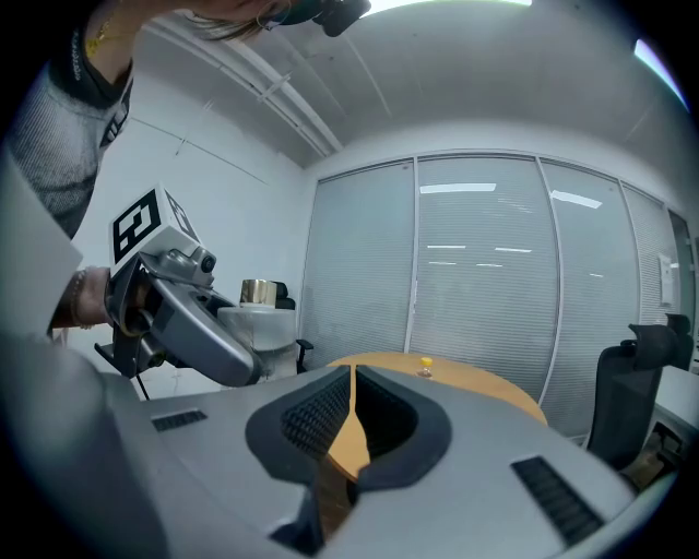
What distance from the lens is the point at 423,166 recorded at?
3.944ft

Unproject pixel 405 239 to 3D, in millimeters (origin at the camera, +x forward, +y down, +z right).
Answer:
(1226, -321, 422)

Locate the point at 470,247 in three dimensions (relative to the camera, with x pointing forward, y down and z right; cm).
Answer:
(100.7, -23.8, 83.7)

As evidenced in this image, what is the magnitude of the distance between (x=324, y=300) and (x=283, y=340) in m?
1.413

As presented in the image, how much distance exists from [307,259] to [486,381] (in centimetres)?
170.8

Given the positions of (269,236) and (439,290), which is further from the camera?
(269,236)

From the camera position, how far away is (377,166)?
1.390 metres

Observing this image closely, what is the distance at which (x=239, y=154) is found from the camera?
1.168m

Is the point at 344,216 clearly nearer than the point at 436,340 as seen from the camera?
No

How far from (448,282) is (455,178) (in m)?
0.850

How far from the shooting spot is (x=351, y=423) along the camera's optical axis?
1.333 feet

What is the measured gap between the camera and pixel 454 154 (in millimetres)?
1067

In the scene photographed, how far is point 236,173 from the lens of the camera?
3.877 ft

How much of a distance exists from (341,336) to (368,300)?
405mm

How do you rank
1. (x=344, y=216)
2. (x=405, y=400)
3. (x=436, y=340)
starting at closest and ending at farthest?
(x=405, y=400), (x=436, y=340), (x=344, y=216)

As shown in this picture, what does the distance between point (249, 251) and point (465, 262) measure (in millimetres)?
1790

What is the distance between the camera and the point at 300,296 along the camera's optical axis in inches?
64.26

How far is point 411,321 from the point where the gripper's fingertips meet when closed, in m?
1.153

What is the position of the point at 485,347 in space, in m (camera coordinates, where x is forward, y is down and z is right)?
(0.890, 0.452, 0.906)

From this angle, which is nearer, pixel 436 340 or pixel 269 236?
pixel 436 340

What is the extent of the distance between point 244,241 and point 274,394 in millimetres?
1640

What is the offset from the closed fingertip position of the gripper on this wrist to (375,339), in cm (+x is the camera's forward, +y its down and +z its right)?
(115.2, 40.7, 19.5)

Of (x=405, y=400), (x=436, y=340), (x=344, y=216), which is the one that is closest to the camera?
(x=405, y=400)

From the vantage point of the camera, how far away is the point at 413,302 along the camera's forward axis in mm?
1152

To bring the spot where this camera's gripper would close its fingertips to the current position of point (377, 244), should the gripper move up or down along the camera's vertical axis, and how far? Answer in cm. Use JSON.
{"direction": "up", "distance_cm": 35.7}

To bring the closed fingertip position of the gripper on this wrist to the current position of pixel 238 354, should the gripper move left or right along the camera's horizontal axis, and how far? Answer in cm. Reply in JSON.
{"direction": "left", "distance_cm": 5.8}

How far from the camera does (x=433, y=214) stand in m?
1.145
